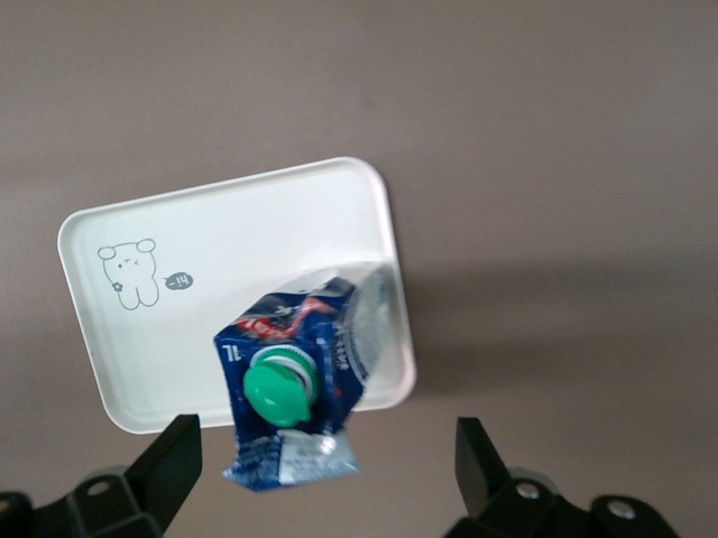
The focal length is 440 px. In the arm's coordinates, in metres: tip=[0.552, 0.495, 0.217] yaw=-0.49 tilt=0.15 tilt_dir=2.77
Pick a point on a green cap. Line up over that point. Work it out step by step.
Green cap: at (275, 391)
Spot straight below the gripper: (365, 350)
Offset right in the image ≈ -0.034 m
Offset up in the image ≈ 0.000 m
Image right, in the arm's axes = (cos(yaw), sin(yaw)) = (cos(-0.49), sin(-0.49)) = (0.882, -0.471)
Image up, in the arm's axes = (-sin(yaw), cos(yaw)) = (0.471, 0.882)
Move = offset right * image right + offset up * image up = -0.034 * (0.882, -0.471) + 0.000 * (0.471, 0.882) = (-0.030, 0.016) m
New position = tip + move = (0.552, 0.495) + (-0.030, 0.016) = (0.522, 0.511) m
Length of the move = sqrt((-0.030)^2 + 0.016^2) = 0.034 m
Lined up to begin with (within 0.02 m)? 0.034 >= 0.02, so no
